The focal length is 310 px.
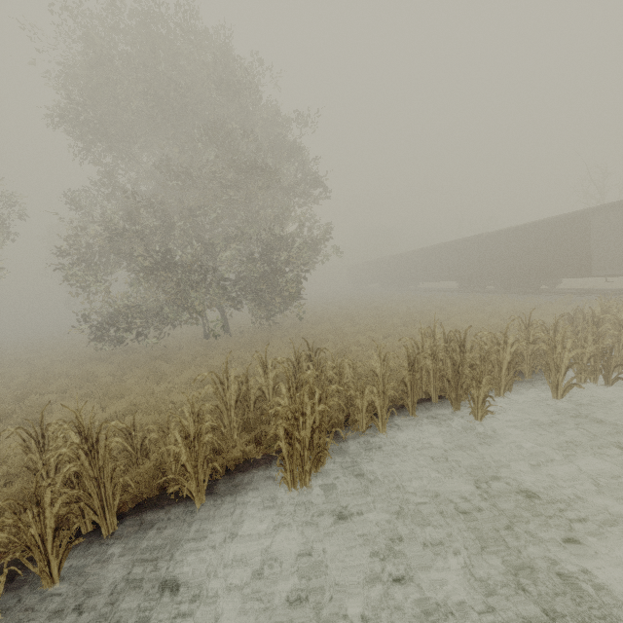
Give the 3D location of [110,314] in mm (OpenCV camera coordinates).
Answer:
(-11646, 197, 18047)

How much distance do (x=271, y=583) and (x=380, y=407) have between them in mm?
3716

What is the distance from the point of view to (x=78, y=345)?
24516 millimetres

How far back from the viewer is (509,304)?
19188mm

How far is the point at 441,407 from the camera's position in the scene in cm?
782

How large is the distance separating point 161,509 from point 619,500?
721cm

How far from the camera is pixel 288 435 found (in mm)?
5180

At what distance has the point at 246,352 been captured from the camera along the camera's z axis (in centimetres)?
1545

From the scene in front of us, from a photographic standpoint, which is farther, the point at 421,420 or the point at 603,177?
the point at 603,177

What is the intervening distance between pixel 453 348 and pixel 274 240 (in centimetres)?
1047

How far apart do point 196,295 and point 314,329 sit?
701 cm

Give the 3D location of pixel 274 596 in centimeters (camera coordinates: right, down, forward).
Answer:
(-44, 343, 375)

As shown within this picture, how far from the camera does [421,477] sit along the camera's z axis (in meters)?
5.53

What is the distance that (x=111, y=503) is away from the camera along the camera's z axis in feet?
15.6

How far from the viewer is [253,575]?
4.02 m

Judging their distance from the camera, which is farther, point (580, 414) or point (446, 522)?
point (580, 414)

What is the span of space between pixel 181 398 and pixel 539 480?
869 centimetres

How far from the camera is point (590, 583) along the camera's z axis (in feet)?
11.9

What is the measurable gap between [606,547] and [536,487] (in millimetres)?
1099

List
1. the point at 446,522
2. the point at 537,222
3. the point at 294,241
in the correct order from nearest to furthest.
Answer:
the point at 446,522 → the point at 294,241 → the point at 537,222

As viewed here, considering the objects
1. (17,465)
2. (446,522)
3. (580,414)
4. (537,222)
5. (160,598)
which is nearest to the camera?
(160,598)

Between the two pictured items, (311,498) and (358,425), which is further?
(358,425)
